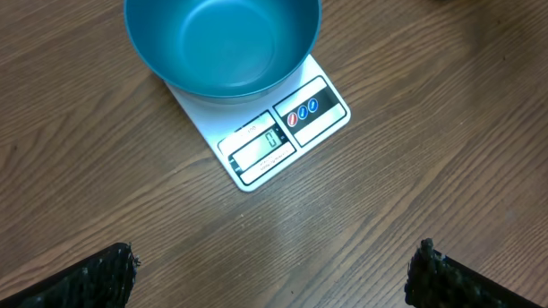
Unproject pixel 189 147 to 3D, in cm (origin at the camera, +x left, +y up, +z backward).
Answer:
(9.5, 0.8, -32.6)

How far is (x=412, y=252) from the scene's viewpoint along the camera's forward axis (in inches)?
12.63

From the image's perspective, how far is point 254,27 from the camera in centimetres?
31.6

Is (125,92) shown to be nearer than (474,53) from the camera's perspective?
Yes

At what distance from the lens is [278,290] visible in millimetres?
305

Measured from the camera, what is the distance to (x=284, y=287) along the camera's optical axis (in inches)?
12.05

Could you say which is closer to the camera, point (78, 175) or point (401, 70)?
point (78, 175)

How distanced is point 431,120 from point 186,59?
292mm

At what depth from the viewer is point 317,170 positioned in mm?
331

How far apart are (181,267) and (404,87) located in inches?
13.03

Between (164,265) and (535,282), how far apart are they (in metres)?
0.415

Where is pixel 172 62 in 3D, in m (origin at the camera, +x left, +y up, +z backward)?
(0.102, 0.092, -0.293)

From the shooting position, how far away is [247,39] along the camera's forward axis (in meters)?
0.313

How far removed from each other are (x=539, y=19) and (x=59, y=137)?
0.619m

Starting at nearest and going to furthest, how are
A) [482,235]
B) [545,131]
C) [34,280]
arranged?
1. [34,280]
2. [482,235]
3. [545,131]

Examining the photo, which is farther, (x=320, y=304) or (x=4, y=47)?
(x=4, y=47)

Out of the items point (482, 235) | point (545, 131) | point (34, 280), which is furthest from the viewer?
point (545, 131)

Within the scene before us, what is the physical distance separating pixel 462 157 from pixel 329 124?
6.67 inches

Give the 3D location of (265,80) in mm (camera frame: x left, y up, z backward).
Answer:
(9, 76, -302)

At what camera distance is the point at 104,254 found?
81mm

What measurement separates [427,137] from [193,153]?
0.904ft

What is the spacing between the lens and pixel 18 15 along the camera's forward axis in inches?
13.51

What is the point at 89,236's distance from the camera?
30.3 cm
